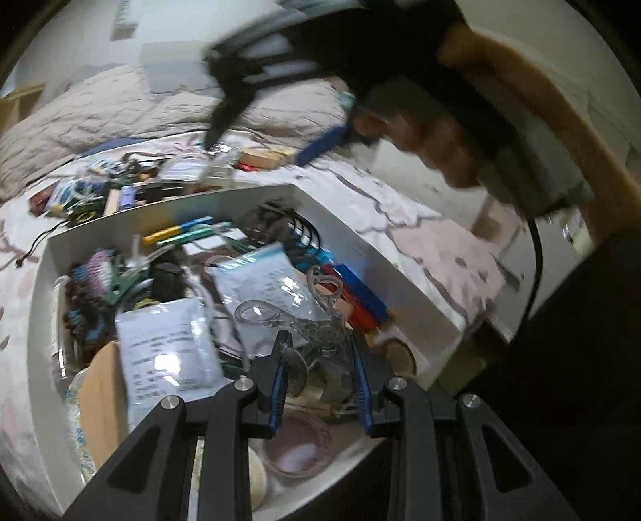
1. Ranking the point at [378, 452] and the point at [440, 401] by distance from the camera, which comes out farther? Reply in plain English.
The point at [378, 452], it's more distant.
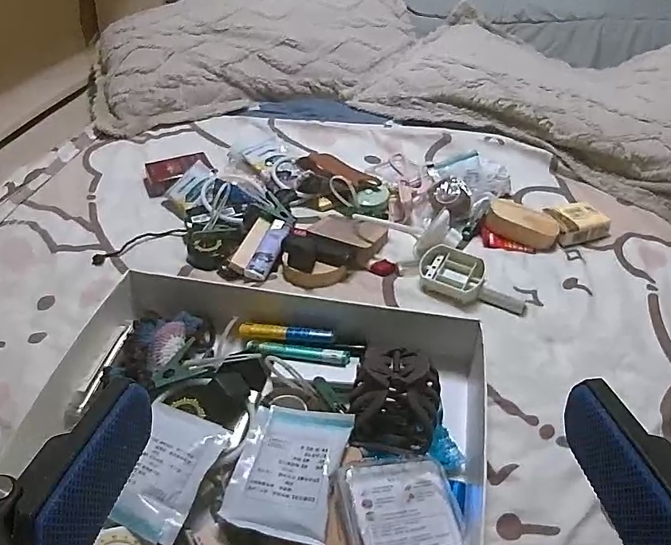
2. Ranking the point at [341, 466] and the point at [52, 25] by distance from the camera, which comes out farther? Reply in plain English.
The point at [52, 25], it's more distant.
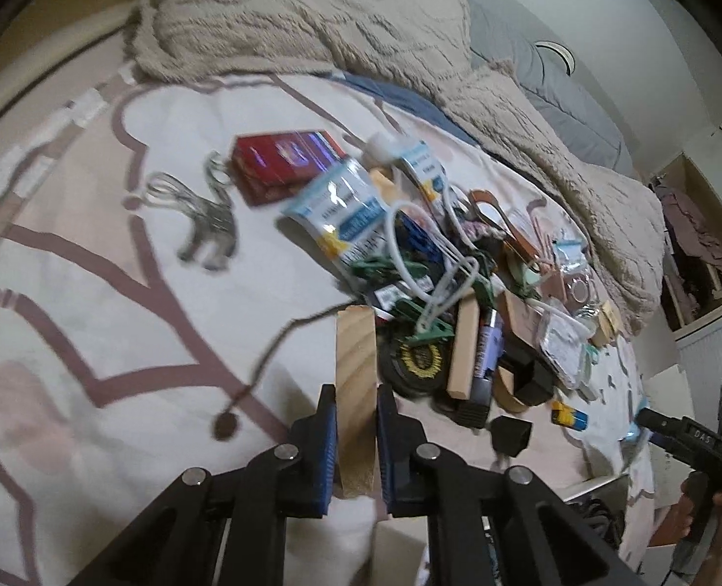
3. Ranking the point at [378, 313] and the point at [405, 75] by distance from the camera, which comes out farther? Reply in plain English.
The point at [405, 75], it's more distant.
